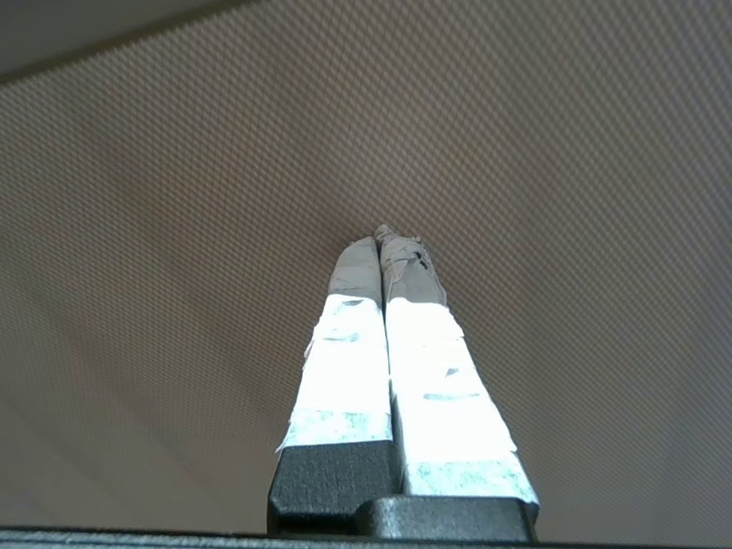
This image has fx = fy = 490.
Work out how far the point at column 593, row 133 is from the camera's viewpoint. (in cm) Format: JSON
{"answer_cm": 20.8}
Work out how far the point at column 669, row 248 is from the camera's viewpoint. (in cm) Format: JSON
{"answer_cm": 22.2}
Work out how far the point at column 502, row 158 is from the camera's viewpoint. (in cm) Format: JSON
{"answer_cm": 21.9}
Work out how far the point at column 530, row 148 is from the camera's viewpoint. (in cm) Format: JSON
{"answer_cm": 21.5}
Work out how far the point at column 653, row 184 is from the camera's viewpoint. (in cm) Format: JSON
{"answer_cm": 21.9}
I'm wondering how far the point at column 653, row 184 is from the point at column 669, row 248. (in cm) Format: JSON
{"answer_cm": 3.0}
